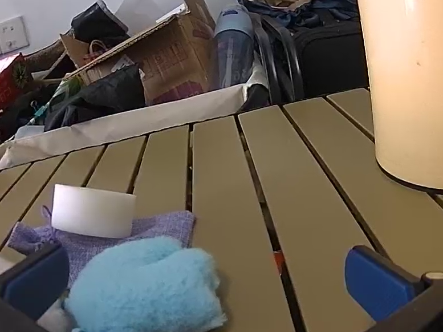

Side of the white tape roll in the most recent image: left.
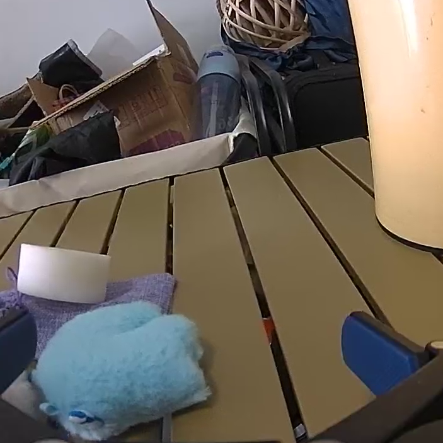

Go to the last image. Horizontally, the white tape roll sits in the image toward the left.
